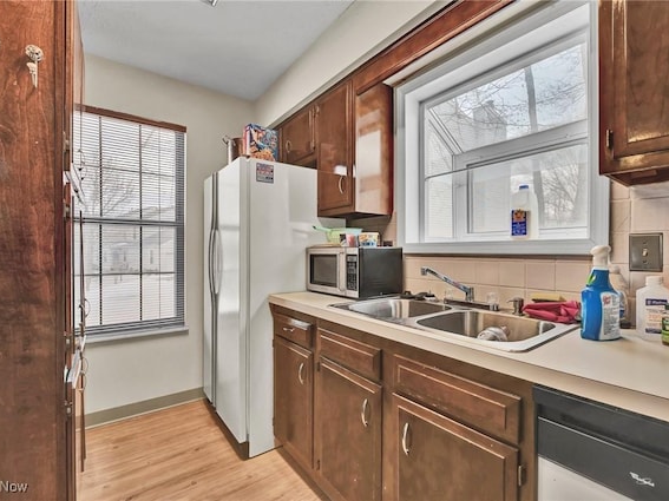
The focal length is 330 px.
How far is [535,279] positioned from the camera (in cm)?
141

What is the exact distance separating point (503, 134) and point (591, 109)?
0.47 metres

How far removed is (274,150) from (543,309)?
6.54 ft

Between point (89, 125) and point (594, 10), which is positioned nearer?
point (594, 10)

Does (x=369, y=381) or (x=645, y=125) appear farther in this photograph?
(x=369, y=381)

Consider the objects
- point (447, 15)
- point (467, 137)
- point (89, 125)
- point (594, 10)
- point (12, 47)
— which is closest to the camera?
point (12, 47)

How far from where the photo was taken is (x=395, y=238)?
2091 millimetres

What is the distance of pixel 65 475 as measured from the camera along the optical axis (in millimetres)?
1043

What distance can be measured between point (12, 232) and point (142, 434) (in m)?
1.92

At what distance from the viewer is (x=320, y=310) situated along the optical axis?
1.60 metres

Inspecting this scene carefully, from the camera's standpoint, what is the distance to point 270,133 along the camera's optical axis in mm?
2373

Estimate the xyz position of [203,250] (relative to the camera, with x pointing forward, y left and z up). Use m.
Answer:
(2.87, 1.12, 0.00)

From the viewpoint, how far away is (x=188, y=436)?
7.43ft

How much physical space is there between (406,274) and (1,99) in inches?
71.8

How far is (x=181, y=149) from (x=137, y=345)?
162 cm

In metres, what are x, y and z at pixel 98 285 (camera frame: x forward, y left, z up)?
(2.50, 1.75, -0.26)

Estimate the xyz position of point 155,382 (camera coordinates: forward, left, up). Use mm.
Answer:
(2644, 1412, -1041)

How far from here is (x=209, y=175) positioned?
2939 millimetres

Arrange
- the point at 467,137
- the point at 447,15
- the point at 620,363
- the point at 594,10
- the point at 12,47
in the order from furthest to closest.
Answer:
the point at 467,137
the point at 447,15
the point at 594,10
the point at 12,47
the point at 620,363

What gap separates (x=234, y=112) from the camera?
3074mm

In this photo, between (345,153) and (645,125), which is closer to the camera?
(645,125)

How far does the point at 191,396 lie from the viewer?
2804 mm

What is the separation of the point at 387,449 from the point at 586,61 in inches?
68.2
